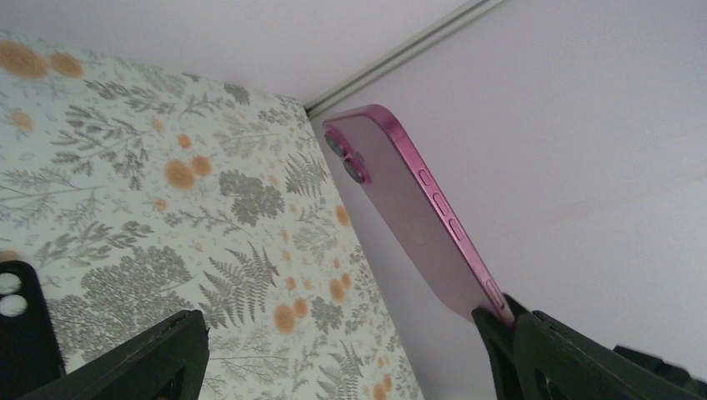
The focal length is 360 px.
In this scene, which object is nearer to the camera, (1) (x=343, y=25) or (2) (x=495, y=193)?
(1) (x=343, y=25)

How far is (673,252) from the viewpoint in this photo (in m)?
0.60

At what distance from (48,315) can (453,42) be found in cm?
72.8

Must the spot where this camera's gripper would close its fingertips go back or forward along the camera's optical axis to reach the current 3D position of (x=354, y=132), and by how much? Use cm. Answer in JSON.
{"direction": "forward", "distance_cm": 6.2}

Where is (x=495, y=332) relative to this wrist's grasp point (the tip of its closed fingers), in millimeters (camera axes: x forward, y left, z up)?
(80, -67, -31)

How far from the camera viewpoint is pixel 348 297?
658 millimetres

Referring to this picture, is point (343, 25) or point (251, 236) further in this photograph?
point (343, 25)

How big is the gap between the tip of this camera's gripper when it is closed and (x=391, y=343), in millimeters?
683

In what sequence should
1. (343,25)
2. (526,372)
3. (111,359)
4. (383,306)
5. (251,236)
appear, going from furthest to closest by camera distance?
(383,306)
(343,25)
(251,236)
(526,372)
(111,359)

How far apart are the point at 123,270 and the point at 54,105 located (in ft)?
0.59

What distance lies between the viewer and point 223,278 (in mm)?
449

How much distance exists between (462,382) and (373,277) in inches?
11.82

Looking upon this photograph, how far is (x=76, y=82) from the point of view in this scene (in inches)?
15.12

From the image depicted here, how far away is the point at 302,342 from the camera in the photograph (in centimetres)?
51.8

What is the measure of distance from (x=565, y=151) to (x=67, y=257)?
2.403 feet

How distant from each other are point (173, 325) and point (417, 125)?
2.363ft

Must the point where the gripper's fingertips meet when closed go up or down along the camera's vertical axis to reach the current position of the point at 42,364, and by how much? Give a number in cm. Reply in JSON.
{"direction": "down", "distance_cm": 9.2}

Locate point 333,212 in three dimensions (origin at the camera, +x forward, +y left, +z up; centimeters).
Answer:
(72.9, 4.4, -2.8)

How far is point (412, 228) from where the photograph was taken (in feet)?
0.61

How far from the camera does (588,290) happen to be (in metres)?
0.66

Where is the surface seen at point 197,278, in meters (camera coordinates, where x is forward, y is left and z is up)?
(0.418, 0.183, -0.093)

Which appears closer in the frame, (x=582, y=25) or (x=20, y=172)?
(x=20, y=172)

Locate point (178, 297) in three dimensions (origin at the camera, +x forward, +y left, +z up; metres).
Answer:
(0.388, 0.192, -0.107)

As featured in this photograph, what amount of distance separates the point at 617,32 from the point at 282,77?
0.58 metres

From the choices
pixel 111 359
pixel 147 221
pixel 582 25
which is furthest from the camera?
pixel 582 25

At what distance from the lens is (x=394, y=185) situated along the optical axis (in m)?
0.16

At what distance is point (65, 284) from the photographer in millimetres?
308
